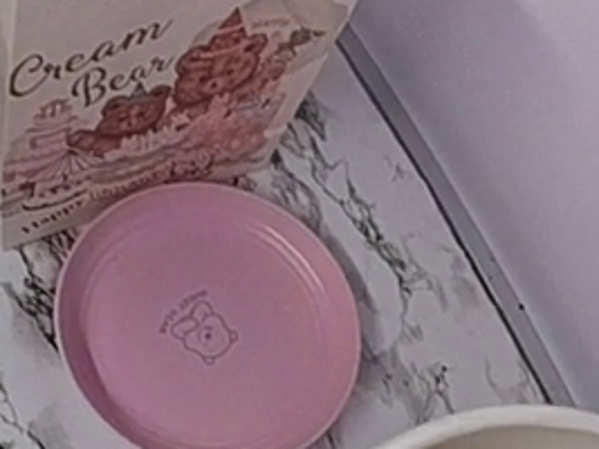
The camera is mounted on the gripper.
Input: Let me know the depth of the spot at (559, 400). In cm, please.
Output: 58.4 cm, roughly.
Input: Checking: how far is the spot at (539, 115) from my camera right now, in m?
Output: Maybe 0.558 m.
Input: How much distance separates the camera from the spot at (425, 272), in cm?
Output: I'd say 58.7 cm.
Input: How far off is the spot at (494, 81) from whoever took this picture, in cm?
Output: Roughly 58.8 cm.
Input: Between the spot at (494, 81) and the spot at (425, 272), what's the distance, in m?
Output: I'd say 0.158 m.
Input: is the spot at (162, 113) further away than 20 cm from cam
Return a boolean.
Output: true
